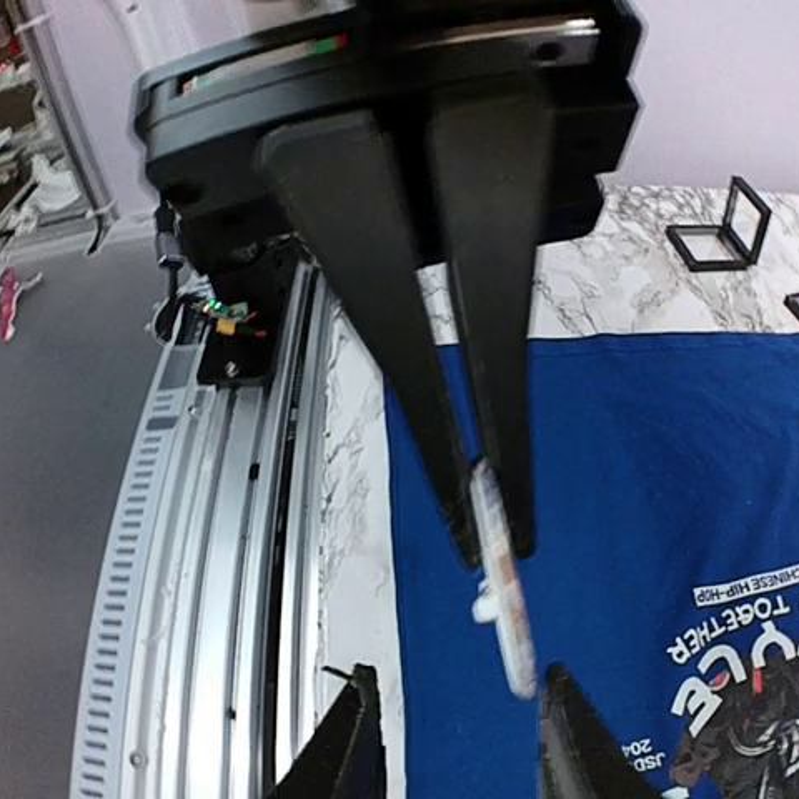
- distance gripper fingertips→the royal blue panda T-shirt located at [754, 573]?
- 30.9 centimeters
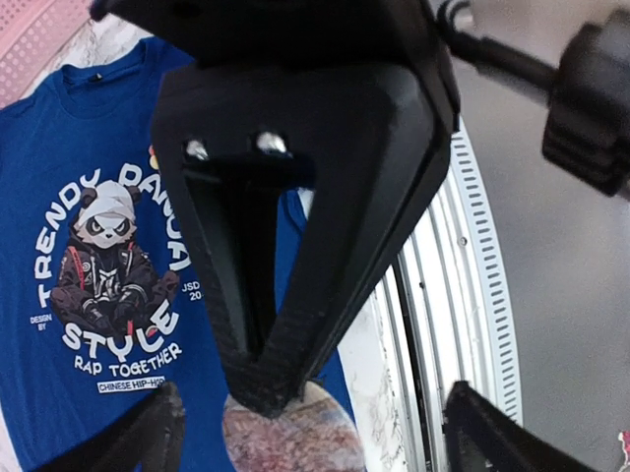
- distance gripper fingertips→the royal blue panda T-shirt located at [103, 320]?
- 31.3 centimeters
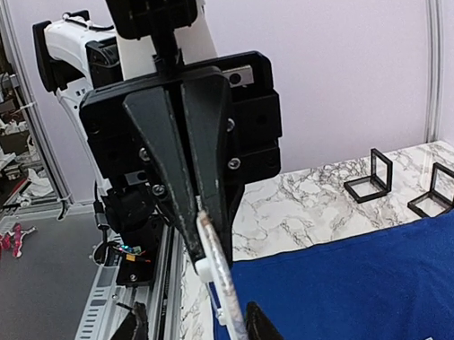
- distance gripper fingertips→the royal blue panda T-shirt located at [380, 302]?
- 37.1 centimeters
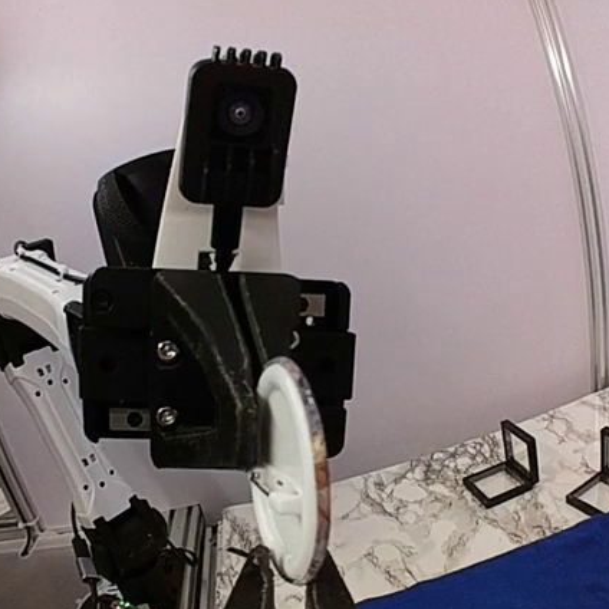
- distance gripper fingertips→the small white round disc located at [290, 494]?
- 2.6 centimeters
